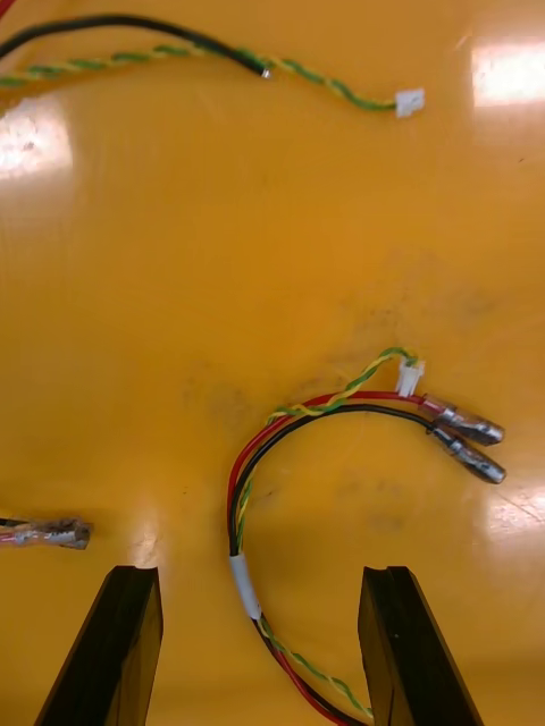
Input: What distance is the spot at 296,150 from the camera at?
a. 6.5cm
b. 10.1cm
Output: b
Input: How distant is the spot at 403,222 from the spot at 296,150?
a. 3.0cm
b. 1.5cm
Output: a
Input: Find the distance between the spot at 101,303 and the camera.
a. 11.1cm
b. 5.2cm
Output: a
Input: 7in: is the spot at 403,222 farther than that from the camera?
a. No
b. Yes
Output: a
